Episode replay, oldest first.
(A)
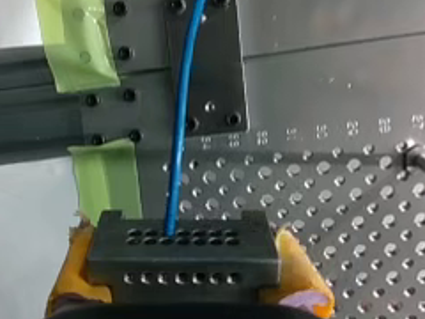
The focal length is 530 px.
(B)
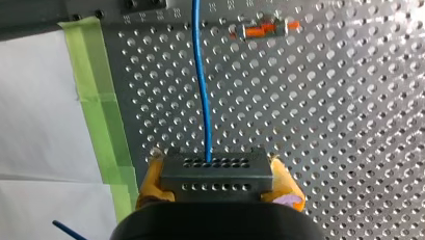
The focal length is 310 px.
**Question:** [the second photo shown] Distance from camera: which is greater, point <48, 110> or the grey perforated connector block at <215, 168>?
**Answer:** point <48, 110>

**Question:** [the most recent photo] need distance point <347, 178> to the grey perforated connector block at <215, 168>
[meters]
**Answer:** 0.300

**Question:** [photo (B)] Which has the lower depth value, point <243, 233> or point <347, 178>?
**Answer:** point <243, 233>

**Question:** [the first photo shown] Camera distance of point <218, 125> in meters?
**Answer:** 0.375

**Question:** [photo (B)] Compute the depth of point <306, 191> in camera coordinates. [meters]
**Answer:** 0.383

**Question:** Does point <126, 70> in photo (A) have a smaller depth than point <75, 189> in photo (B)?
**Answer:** Yes

